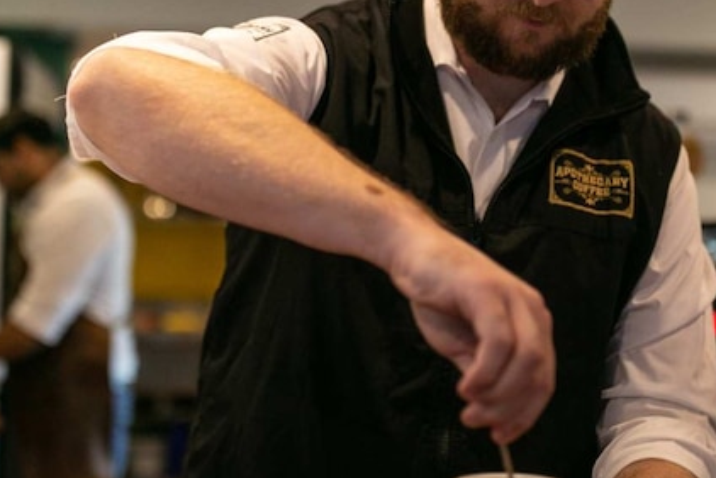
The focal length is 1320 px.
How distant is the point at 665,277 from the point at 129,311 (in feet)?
19.9

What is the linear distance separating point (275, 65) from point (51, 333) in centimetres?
291

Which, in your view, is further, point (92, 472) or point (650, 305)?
point (92, 472)

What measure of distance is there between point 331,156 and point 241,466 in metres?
0.51

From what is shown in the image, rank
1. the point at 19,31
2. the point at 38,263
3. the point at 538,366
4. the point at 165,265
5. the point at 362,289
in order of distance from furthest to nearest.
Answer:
the point at 165,265 → the point at 19,31 → the point at 38,263 → the point at 362,289 → the point at 538,366

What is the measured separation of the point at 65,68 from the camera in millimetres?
6332

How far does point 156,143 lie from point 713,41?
16.7ft

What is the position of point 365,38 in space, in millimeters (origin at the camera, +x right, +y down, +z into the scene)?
(9, -226, 1475)

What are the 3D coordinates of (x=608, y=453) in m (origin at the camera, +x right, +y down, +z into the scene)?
(0.26, 0.22, 1.37)

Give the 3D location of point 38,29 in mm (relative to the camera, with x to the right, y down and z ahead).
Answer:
(-1357, -888, 5529)

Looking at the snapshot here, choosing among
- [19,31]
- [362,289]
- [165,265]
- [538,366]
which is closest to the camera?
[538,366]

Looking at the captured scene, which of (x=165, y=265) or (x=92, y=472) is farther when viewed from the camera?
(x=165, y=265)

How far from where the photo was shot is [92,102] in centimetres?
110

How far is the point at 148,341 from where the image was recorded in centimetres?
669

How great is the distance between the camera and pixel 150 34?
1.16 metres

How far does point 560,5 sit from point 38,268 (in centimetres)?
304

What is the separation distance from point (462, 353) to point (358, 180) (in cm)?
15

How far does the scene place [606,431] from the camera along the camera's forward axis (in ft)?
4.71

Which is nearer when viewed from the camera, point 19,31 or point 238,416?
point 238,416

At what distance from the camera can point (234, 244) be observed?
1440 millimetres

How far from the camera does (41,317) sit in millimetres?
4085

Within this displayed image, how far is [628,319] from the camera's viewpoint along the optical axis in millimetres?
1464

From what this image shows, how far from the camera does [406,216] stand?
0.96 metres
